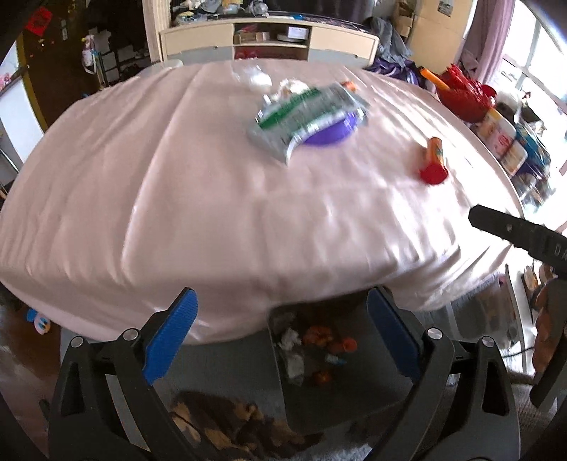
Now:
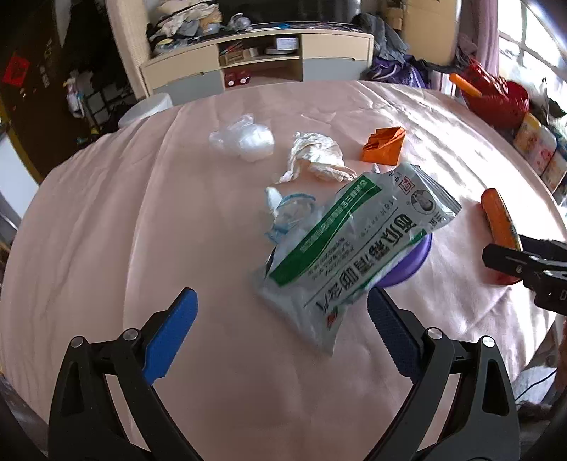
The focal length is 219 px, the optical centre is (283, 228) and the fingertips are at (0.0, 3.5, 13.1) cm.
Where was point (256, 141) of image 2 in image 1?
[260, 81]
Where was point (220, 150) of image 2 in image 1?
[237, 83]
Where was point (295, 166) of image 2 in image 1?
[281, 93]
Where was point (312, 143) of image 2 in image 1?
[293, 82]
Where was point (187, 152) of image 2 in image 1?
[212, 85]
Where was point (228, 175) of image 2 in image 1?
[239, 96]
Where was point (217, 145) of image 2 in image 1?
[236, 79]
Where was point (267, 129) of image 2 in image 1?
[268, 76]
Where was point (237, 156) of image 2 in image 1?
[247, 88]
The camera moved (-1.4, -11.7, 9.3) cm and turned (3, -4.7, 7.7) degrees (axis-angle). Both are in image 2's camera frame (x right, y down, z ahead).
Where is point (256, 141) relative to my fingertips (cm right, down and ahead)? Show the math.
Same point in image 1: (260, 81)
Lens distortion: too large to triangulate
Depth by eye ≈ 18.6 cm
Right of the camera ≈ -2.5 cm
Down from the camera ≈ -7.8 cm
Offset = (right, down, depth) − fingertips = (-2.5, -7.8, 18.6) − (0.0, 3.5, 13.1) = (-2.5, -11.3, 5.5) cm
Would closing now pinch that exact spot? no
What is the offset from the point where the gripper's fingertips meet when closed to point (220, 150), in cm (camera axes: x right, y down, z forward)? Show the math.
Same point in image 1: (237, 83)
Lens distortion: too large to triangulate
Depth by eye ≈ 21.8 cm
Right of the camera ≈ -6.8 cm
Down from the camera ≈ -8.3 cm
Offset = (right, down, depth) − fingertips = (-6.8, -8.3, 21.8) − (0.0, 3.5, 13.1) = (-6.8, -11.8, 8.7) cm
Would closing now pinch that exact spot? no
